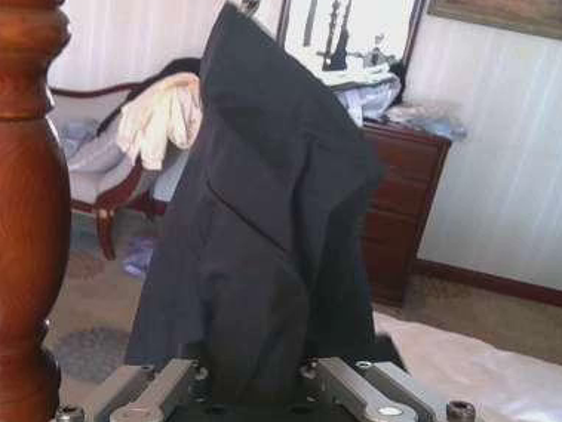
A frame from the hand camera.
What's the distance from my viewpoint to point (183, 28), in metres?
3.26 m
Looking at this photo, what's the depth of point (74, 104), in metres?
3.34 m
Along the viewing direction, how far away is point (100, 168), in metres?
2.82 m
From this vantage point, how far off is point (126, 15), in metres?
3.27 m
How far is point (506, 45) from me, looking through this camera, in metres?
3.14 m
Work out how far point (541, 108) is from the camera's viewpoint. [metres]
3.23 m
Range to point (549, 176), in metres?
3.33 m
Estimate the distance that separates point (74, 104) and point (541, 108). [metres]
2.58 m
